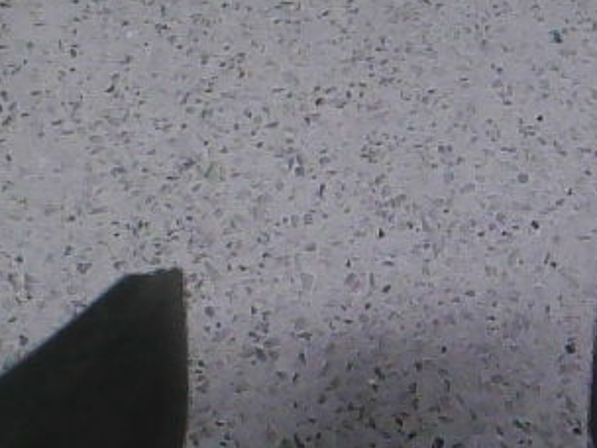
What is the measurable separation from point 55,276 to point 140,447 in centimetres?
14.7

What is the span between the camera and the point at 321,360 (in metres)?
0.237

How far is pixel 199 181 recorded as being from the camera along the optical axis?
10.05 inches

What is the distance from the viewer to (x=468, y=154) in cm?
25.7

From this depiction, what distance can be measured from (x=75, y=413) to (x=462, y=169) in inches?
7.03

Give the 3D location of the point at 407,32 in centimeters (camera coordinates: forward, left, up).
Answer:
(27.1, -3.1, 5.5)

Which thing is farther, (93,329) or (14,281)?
(14,281)

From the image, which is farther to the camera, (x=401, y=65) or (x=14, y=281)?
(x=401, y=65)

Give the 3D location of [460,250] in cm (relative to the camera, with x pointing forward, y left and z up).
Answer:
(24.6, -4.1, -0.7)

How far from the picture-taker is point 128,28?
0.273 metres

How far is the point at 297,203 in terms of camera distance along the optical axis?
25.2 cm

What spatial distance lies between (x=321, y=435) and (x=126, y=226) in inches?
2.80

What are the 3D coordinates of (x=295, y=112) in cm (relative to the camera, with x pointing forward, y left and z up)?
(26.2, 0.1, 3.0)

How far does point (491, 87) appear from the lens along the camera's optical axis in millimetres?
264

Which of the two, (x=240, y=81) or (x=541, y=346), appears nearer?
(x=541, y=346)

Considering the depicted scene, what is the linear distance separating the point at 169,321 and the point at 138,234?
137mm

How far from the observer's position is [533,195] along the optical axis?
25.2cm

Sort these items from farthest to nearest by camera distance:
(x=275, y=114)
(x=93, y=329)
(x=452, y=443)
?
(x=275, y=114)
(x=452, y=443)
(x=93, y=329)

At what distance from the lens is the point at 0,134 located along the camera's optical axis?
0.262 metres

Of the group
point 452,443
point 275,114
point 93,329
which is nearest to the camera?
point 93,329

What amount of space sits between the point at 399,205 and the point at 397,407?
5.1 centimetres

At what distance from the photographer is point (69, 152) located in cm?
25.9
